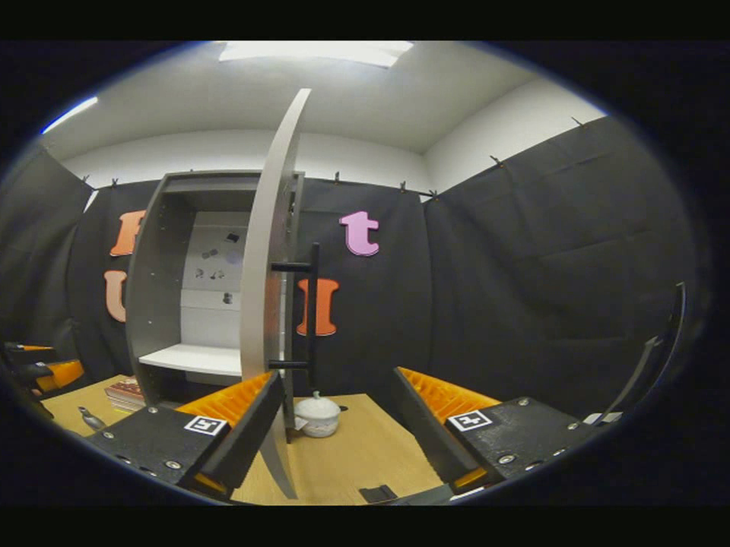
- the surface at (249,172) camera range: 58 cm.
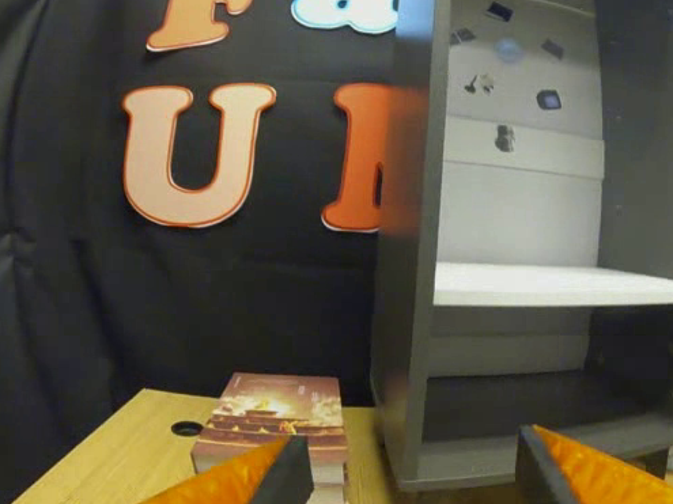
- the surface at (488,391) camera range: 55 cm.
